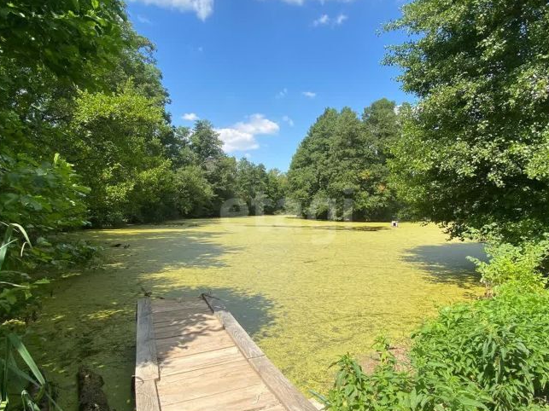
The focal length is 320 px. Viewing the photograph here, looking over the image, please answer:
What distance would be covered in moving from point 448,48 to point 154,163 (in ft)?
29.9

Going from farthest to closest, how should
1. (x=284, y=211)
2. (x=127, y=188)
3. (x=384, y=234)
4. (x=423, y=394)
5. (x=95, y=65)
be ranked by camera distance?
(x=284, y=211) → (x=384, y=234) → (x=127, y=188) → (x=95, y=65) → (x=423, y=394)

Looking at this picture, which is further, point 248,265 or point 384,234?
point 384,234

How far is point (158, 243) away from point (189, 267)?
13.3 feet

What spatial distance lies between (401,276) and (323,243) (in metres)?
4.36

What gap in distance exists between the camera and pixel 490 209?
4819mm

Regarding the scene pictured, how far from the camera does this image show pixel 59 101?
263 inches

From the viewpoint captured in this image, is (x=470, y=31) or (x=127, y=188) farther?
(x=127, y=188)

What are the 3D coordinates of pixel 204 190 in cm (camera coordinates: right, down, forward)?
(-496, -101, 2340)

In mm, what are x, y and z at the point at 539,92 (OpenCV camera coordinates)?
(3116, -1321, 3706)

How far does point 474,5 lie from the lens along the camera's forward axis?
440 centimetres

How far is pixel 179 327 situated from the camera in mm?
2736

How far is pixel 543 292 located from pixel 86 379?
4.03m

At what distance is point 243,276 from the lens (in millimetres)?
5815

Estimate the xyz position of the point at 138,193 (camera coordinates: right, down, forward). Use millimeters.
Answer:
(-4175, -355, 10190)

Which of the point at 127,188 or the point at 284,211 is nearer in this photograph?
the point at 127,188

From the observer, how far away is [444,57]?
518cm

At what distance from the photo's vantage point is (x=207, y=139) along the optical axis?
29.9 meters

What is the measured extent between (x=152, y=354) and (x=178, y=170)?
20.6m

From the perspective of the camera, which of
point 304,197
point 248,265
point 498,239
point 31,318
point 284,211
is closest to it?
point 31,318

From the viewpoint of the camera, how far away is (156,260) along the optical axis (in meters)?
7.25

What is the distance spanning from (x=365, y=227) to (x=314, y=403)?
14.9 metres

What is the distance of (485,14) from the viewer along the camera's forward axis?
426cm
